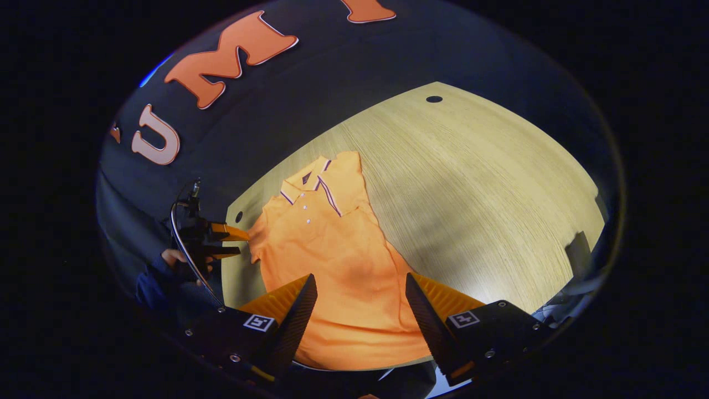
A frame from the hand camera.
camera to the table at pixel x=487, y=183 distance pls
Answer:
26.3 cm
How far into the scene is the orange polo shirt at pixel x=338, y=261, counting from the camera?
Answer:
31.4 cm
Find the real distance, not the image one, between the orange polo shirt at pixel x=338, y=261 and the table at pixel x=487, y=183.
Answer:
32.9 cm
Distance, point x=344, y=216 to point x=338, y=257?
Answer:
9.4 cm
What's the distance to point x=354, y=106 from the camera position?
Answer:
52.4 cm
